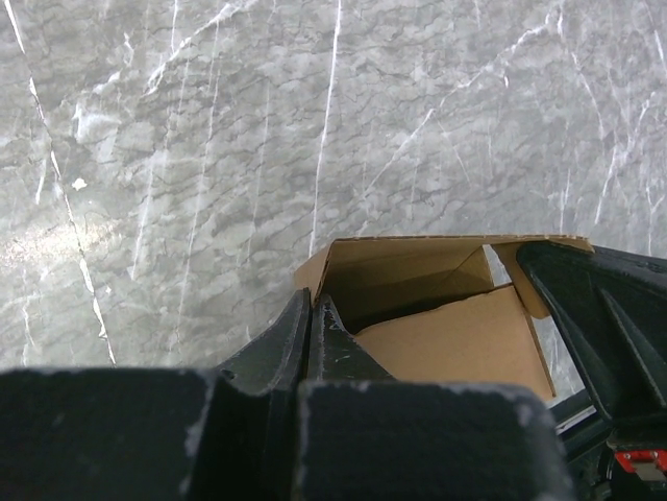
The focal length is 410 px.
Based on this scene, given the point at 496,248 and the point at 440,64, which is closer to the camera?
the point at 496,248

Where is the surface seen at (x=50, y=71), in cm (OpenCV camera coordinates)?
(-15.6, -10.1, 22.4)

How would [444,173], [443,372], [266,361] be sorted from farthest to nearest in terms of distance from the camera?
[444,173]
[443,372]
[266,361]

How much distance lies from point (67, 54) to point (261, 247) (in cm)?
15.4

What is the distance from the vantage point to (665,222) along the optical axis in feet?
1.352

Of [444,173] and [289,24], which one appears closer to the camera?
[289,24]

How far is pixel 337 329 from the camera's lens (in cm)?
10.5

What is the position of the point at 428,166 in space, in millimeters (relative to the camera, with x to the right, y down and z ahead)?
(74, -66, 311)

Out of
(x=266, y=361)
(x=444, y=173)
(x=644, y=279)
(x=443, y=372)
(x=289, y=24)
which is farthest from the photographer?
(x=444, y=173)

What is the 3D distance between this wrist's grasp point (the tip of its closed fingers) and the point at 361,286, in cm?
5.0

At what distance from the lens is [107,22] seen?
235mm

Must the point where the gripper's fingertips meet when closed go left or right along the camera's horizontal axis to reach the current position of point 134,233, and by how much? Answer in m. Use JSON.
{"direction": "left", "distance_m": 0.109}

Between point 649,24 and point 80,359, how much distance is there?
0.583 meters

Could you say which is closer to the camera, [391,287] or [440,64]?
[391,287]

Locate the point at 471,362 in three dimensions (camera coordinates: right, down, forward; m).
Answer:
(0.065, 0.051, 0.188)

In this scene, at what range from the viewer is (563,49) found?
36.9cm

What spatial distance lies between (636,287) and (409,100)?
20.8cm

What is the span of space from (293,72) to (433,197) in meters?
0.135

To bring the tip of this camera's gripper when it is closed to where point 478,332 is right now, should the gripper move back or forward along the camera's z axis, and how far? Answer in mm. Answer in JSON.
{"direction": "forward", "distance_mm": 43}

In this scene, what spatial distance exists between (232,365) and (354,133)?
236 mm

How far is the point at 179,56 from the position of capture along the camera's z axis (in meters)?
0.248

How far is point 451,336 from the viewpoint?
187mm

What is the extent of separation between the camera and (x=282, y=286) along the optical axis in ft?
0.873

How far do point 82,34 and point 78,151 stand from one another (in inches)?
2.66

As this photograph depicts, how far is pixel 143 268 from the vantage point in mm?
237

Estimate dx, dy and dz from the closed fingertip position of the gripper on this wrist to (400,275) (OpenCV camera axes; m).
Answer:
(0.039, -0.007, 0.050)

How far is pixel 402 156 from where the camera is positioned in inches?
11.91
